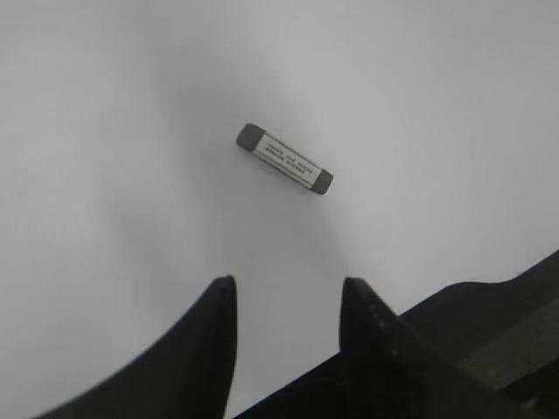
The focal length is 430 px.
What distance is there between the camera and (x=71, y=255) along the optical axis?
9.68 inches

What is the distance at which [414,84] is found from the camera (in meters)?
0.300

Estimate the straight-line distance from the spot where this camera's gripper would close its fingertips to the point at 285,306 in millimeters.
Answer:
171

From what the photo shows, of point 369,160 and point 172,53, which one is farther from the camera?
point 369,160

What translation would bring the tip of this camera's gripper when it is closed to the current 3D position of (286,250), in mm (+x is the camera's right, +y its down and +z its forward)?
(2, 7, 162)

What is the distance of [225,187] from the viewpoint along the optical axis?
0.268 m

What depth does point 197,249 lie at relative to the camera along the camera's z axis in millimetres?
266

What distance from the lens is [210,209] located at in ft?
0.874

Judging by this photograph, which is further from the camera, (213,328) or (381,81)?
(381,81)

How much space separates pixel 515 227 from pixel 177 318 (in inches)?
10.22

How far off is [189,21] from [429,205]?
20.3 cm

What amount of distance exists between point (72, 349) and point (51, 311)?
0.026 metres

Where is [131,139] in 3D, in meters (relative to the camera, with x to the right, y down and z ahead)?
(-0.086, -0.031, 0.250)

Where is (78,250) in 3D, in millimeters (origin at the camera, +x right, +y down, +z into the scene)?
(-115, 33, 247)

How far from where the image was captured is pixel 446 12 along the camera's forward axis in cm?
30.4

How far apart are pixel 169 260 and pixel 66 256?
2.22 inches

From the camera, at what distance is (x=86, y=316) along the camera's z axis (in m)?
0.251

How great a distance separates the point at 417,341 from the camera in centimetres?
8.5

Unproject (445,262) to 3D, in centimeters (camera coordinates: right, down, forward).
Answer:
(12.2, 5.1, 31.9)

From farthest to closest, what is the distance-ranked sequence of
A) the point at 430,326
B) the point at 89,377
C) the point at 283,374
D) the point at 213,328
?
the point at 430,326 → the point at 283,374 → the point at 89,377 → the point at 213,328

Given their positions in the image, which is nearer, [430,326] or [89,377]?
[89,377]

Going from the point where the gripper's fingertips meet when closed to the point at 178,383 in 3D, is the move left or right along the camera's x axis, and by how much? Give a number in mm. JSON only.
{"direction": "left", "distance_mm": 19}

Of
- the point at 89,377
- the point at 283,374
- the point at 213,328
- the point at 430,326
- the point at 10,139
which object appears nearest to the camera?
the point at 213,328

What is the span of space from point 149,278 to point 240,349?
0.248 ft

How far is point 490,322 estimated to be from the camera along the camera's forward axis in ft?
1.098

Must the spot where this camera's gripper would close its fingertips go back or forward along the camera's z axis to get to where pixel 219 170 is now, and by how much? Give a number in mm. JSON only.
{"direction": "forward", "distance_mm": 146}

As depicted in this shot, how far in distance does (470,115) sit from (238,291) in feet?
0.682
